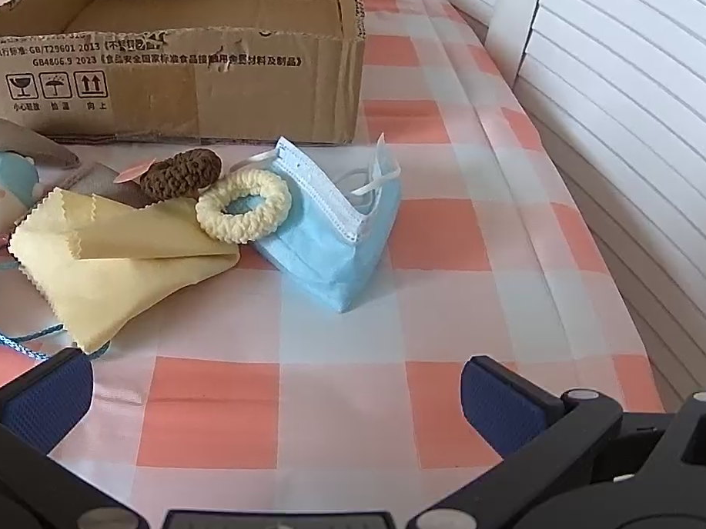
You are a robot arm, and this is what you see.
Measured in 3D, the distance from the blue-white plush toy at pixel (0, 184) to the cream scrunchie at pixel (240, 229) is 13 centimeters.
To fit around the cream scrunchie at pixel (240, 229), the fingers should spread 5 centimeters.
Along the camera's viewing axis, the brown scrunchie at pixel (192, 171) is 28 centimeters out.
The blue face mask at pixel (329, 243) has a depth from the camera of 26 centimeters.
